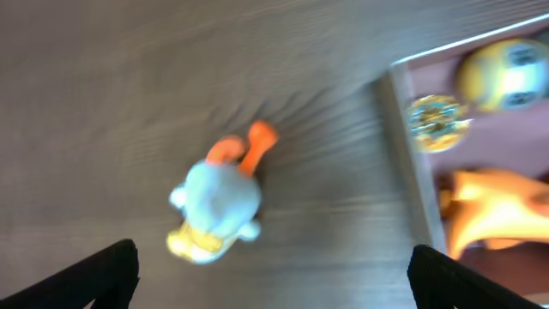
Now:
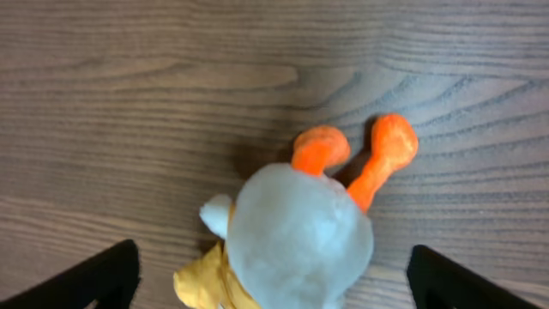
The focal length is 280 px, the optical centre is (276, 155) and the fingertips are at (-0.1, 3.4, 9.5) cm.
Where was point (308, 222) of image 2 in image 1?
[212, 187]
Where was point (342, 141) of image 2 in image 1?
[237, 141]
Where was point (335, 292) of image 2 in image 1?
[236, 213]
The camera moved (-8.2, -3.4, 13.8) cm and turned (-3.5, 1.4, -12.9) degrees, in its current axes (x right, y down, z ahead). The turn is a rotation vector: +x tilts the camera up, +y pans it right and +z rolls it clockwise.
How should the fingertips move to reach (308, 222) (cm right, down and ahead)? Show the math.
Same point in image 1: (212, 187)
Lens distortion: small
With the camera's turn undone = (212, 187) rotated by (3.5, -1.4, 12.9) degrees = (201, 154)
Disparity in x = 201 − 308 = -107 px
Pixels from centre = 201 − 276 = -75 px
Depth = (focal length × move right − pixels from centre × move ahead) ÷ disparity = (280 × (-8.2) − (-75) × 13.8) ÷ (-107) = (-2296 − (-1035)) ÷ (-107) = -1261 ÷ (-107) = 11.8 cm
Right of the camera = (x − centre x) × depth ÷ focal length = (308 − 276) × 11.8 ÷ 280 = 1.3 cm
Down from the camera = (y − centre y) × depth ÷ focal length = (222 − 155) × 11.8 ÷ 280 = 2.8 cm
From the fingertips = (right, down, depth) − fingertips = (1.3, 2.8, 11.8) − (-0.1, 3.4, 9.5) = (1.4, -0.6, 2.3) cm
Would closing now pinch that exact spot? no
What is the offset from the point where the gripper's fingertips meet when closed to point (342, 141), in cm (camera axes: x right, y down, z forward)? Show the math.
Same point in image 1: (237, 141)
Lens distortion: small
With the camera's turn undone = (237, 141) rotated by (3.5, -1.4, 12.9) degrees = (236, 115)
Disparity in x = 236 − 342 = -106 px
Pixels from centre = 236 − 276 = -40 px
Depth = (focal length × move right − pixels from centre × move ahead) ÷ disparity = (280 × (-8.2) − (-40) × 13.8) ÷ (-106) = (-2296 − (-552)) ÷ (-106) = -1744 ÷ (-106) = 16.5 cm
Right of the camera = (x − centre x) × depth ÷ focal length = (342 − 276) × 16.5 ÷ 280 = 3.9 cm
Down from the camera = (y − centre y) × depth ÷ focal length = (141 − 155) × 16.5 ÷ 280 = -0.8 cm
From the fingertips = (right, down, depth) − fingertips = (3.9, -0.8, 16.5) − (-0.1, 3.4, 9.5) = (4.0, -4.2, 7.0) cm
Would closing now pinch that exact spot? no
